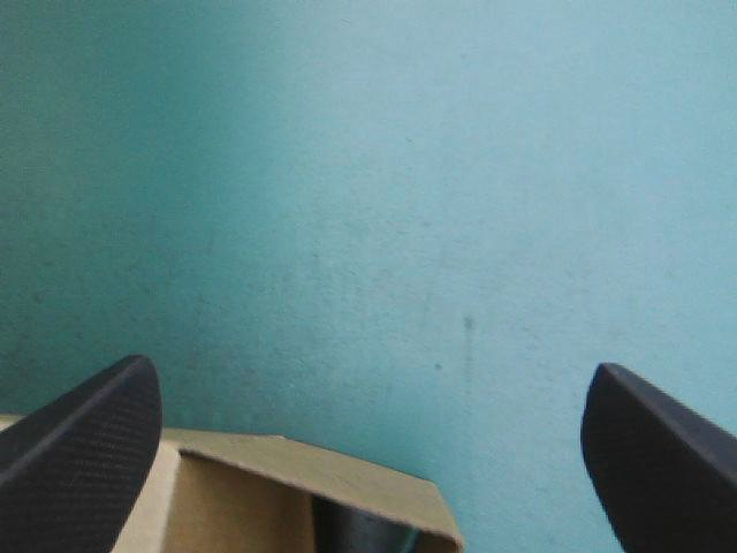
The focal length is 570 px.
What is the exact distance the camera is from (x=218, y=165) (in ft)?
1.44

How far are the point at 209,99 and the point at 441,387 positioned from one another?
28.6 centimetres

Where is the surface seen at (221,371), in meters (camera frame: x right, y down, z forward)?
(-0.101, 0.085, 0.396)

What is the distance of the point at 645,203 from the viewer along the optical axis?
42.3cm

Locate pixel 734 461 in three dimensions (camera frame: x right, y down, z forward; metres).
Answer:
(0.053, 0.031, 0.083)

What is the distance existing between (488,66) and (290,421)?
0.31 m

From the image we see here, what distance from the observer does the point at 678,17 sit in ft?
1.54

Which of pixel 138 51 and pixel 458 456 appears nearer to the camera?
pixel 458 456

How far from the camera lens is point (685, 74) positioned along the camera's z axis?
45.4 centimetres

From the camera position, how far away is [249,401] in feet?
1.28

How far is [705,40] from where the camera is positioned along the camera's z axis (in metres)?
0.46

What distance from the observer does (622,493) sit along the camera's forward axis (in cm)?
10.7

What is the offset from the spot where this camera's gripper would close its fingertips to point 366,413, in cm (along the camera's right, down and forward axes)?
(-0.1, 7.8, 26.3)

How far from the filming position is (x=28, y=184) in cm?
44.0

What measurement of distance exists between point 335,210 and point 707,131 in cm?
29.0

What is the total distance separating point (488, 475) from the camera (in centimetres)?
37.1

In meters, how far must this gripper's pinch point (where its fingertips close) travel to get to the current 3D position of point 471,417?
0.28

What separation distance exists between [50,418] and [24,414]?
0.36 meters

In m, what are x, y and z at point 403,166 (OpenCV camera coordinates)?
(0.028, -0.064, 0.436)

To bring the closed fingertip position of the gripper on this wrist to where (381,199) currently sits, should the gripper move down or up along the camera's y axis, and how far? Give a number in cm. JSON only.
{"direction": "up", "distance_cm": 7.0}

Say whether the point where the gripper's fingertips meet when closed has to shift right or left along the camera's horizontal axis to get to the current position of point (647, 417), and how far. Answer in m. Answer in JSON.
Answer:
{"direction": "right", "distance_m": 0.047}

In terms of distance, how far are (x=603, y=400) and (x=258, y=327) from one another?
1.041 feet

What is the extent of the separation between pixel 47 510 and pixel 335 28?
1.466 ft
